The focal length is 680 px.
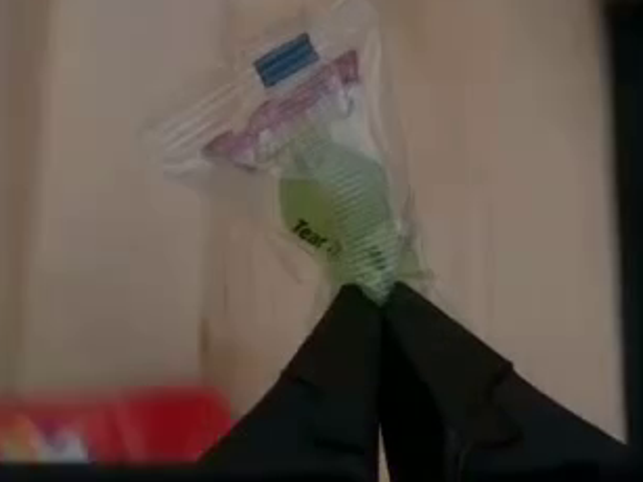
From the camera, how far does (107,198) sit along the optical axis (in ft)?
0.591

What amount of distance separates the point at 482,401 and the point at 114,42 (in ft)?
0.509

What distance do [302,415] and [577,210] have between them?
20.0 cm

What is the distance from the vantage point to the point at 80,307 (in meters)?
0.175

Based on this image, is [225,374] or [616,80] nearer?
[225,374]

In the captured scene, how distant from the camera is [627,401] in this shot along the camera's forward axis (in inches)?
9.46

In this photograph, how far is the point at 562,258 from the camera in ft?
0.777

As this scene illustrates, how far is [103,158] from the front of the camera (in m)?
0.181

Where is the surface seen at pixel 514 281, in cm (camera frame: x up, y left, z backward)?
(-1.3, -6.4, -22.8)

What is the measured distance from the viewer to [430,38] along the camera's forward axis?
22.6 centimetres

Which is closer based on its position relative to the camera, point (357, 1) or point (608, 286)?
point (357, 1)

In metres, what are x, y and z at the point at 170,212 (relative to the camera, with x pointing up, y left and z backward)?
(0.008, 0.042, -0.186)

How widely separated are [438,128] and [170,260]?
0.098m

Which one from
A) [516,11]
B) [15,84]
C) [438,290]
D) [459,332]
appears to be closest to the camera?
[459,332]

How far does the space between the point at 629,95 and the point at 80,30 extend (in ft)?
0.648

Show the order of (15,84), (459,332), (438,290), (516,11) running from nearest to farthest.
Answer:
(459,332) → (15,84) → (438,290) → (516,11)

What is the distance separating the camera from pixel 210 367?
0.611 feet

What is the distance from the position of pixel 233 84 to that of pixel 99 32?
1.58 inches

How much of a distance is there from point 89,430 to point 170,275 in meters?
0.044

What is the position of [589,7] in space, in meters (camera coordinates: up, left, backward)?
(0.089, -0.102, -0.255)

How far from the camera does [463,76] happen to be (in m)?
0.229

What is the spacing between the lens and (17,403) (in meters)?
0.167

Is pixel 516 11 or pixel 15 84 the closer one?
pixel 15 84
